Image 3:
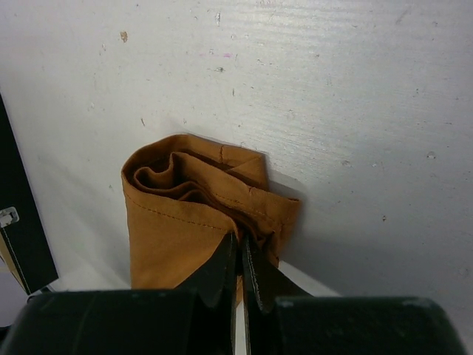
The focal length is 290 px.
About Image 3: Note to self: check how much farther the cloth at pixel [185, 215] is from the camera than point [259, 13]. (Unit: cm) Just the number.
4.1
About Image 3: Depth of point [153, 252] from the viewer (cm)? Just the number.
17.1
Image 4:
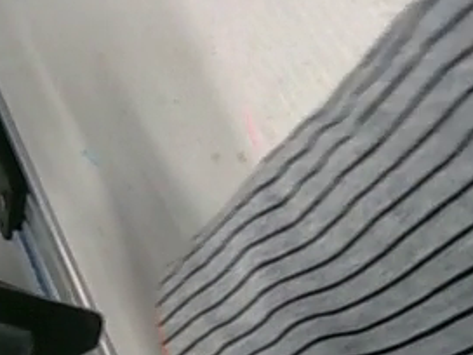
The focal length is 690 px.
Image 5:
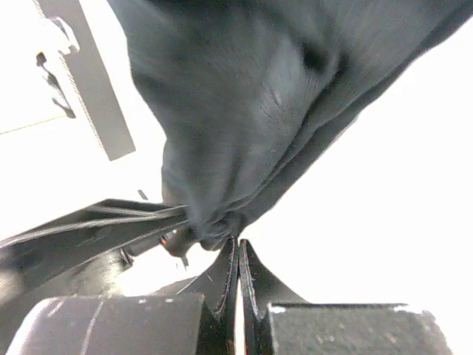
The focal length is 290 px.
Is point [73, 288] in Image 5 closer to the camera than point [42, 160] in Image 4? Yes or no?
Yes
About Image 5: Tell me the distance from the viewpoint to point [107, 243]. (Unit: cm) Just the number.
14.6
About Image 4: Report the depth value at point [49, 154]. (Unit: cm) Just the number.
37.0
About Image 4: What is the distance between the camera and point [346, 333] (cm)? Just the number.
15.8
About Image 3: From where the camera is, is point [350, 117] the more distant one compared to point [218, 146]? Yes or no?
No
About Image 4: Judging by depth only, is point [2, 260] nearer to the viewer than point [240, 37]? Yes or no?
No
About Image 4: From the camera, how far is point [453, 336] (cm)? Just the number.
13.6
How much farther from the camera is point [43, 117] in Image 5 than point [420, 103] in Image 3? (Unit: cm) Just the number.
49.1
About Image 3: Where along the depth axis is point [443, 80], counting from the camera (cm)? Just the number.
8.0
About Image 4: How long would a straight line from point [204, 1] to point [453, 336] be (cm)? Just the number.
11.9
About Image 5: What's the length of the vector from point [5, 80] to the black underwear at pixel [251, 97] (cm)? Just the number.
61.1
